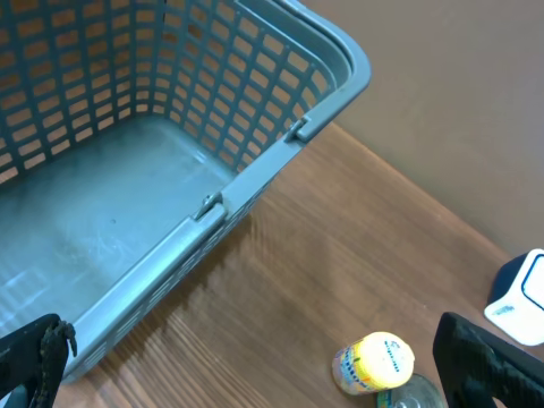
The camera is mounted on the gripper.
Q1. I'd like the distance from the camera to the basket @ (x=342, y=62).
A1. 36.5 centimeters

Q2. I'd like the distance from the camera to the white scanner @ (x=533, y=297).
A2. 56.6 centimeters

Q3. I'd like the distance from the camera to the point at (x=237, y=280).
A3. 49.6 centimeters

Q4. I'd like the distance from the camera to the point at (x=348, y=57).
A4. 36.1 centimeters

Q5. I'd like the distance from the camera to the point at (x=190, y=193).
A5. 51.8 centimeters

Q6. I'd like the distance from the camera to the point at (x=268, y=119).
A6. 47.1 centimeters

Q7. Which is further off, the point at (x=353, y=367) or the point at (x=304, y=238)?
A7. the point at (x=304, y=238)

